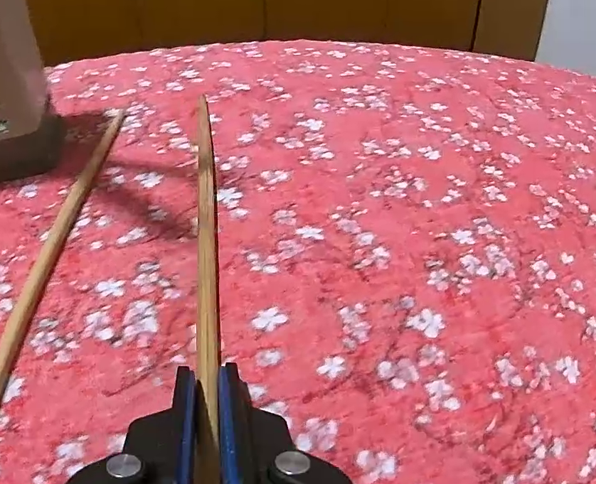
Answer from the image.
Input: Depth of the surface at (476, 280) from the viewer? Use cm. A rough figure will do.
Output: 16
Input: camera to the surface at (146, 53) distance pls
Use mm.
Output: 294
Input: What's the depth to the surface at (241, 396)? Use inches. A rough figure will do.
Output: 4
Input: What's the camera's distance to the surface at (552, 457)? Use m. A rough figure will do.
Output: 0.11
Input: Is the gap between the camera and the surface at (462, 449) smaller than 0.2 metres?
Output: Yes.
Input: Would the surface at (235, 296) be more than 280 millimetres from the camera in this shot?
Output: No.
